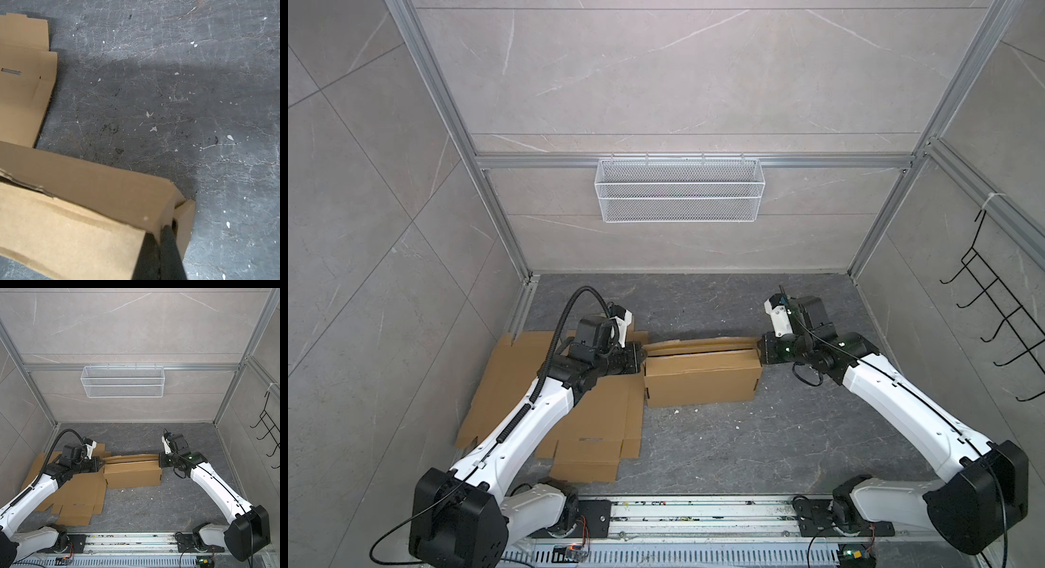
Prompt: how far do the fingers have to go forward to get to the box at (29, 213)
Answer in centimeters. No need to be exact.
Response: 3 cm

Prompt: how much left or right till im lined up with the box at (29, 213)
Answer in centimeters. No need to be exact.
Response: 8 cm to the left

